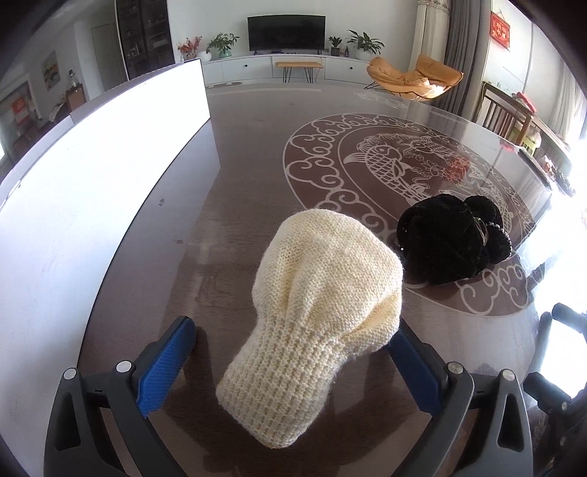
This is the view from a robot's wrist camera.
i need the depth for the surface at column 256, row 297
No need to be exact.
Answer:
~0.09 m
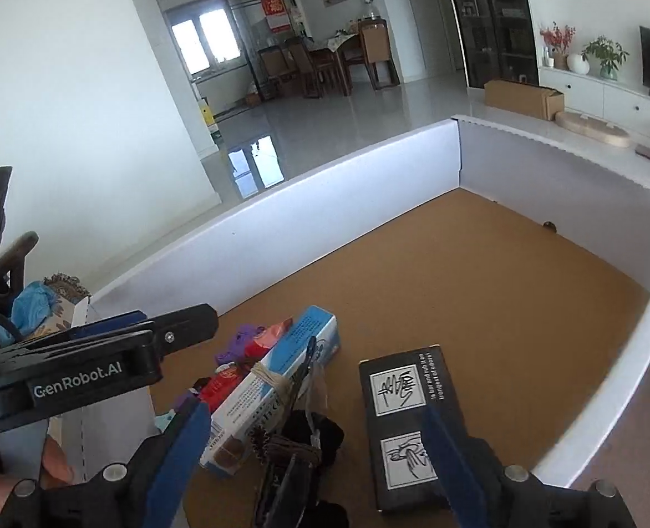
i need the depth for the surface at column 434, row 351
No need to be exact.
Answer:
~0.19 m
